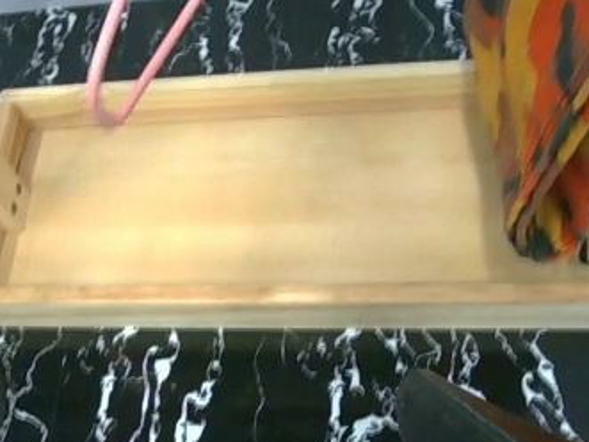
Operator: How far off is the tray seen at (253,195) from whoever took this picture? Reply in plain English.
Robot: Close to 64.9cm.
Operator: Depth of the point at (210,348) from the viewer? Reply in plain English.
Robot: I'd estimate 57.7cm.
Operator: Which sits closer to the camera, the point at (306,104) or the point at (330,353), in this frame? Reply in plain English.
Robot: I'd say the point at (330,353).
Operator: Please compute the straight-line distance between the tray seen at (253,195) and the point at (244,371). Reply in plain English.
Robot: Estimated: 16.9cm.
